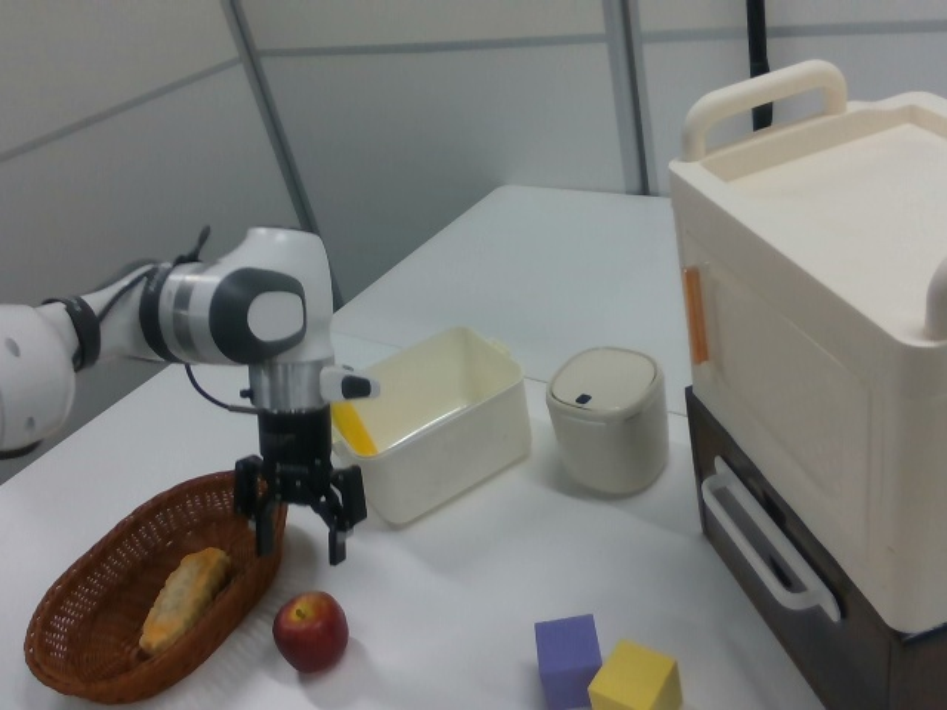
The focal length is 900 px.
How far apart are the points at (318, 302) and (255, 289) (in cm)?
9.8
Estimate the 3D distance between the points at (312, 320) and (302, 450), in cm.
13.3
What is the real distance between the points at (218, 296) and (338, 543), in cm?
29.6
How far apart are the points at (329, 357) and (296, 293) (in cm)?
9.1
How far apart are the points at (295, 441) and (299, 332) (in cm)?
12.0
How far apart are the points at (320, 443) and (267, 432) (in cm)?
5.5
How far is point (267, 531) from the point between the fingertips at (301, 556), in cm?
4.8
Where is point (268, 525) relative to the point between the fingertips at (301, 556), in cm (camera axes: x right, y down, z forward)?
-3.8, -3.0, 1.5
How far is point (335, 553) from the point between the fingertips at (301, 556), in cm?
5.1
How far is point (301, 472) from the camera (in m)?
0.933
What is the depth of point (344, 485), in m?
0.912
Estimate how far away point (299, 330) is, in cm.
85.7
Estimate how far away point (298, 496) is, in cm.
93.8
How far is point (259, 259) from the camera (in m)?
0.844
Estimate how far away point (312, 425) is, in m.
0.913
